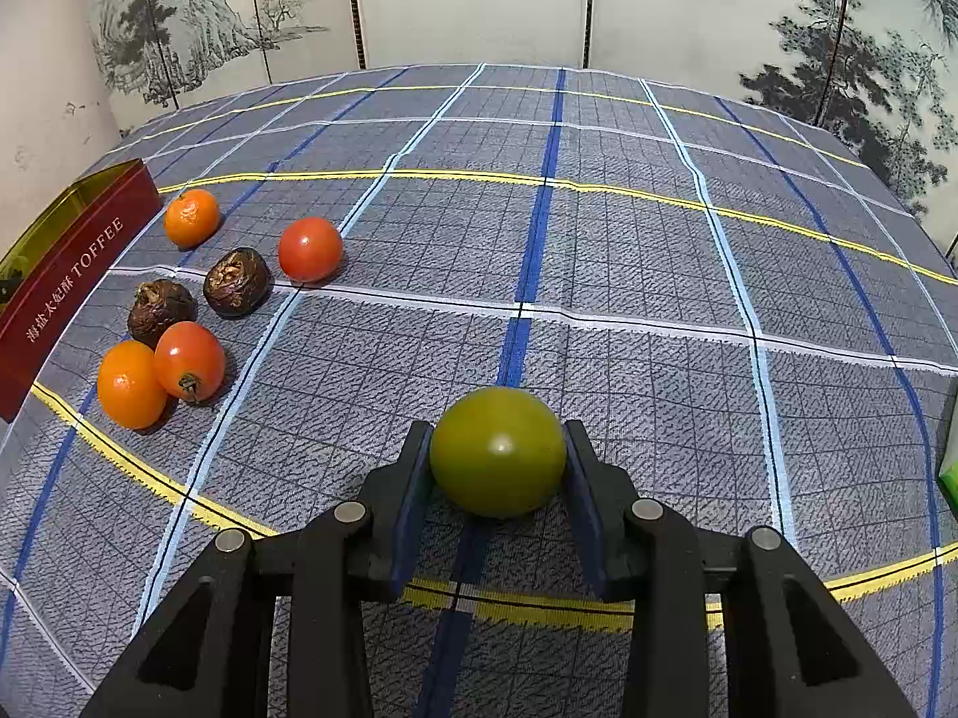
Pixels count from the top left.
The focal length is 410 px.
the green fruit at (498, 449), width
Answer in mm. About 35 millimetres
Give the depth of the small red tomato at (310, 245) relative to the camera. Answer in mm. About 165 millimetres
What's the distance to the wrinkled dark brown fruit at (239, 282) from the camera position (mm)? About 160 millimetres
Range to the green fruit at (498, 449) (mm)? About 93 millimetres
